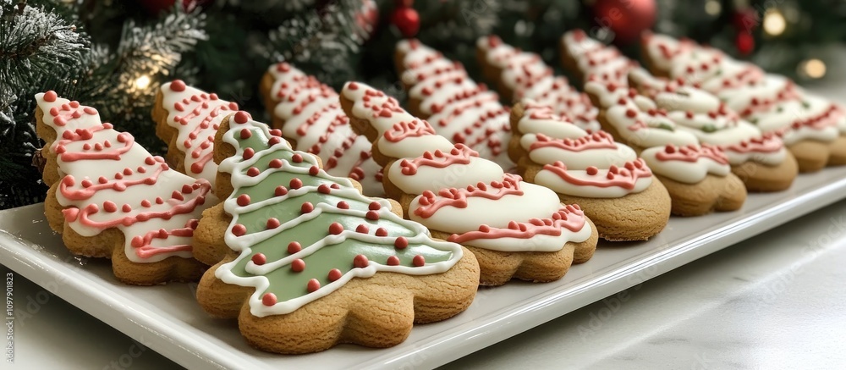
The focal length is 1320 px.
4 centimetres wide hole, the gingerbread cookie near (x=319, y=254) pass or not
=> No.
